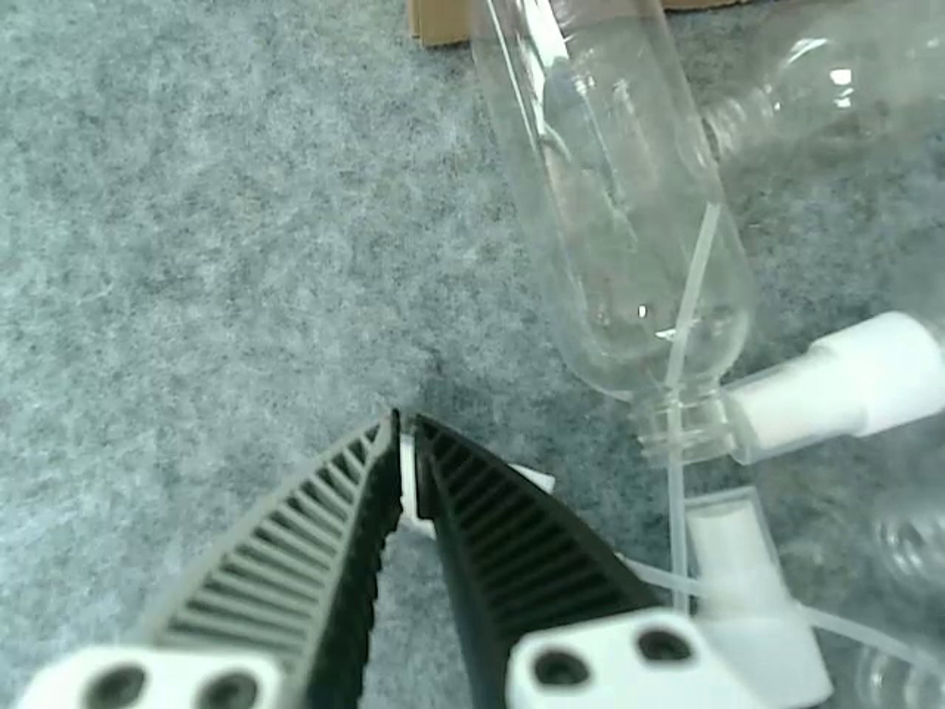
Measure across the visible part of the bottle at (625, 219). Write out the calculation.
Actual size ≈ 4.3 cm
Opposite edges: (531, 247), (721, 191)
Apparent size = √((721 - 531)² + (247 - 191)²) = 198 px
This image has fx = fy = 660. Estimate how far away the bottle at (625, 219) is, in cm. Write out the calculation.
Distance = focal length · actual size / apparent size = 660 · 4.3 / 198 = 14.3 cm
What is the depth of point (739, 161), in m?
0.15
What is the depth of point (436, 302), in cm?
16.1
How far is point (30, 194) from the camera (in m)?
0.17
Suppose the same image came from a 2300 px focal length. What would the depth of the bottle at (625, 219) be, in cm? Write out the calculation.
Distance = focal length · actual size / apparent size = 2300 · 4.3 / 198 = 49.9 cm
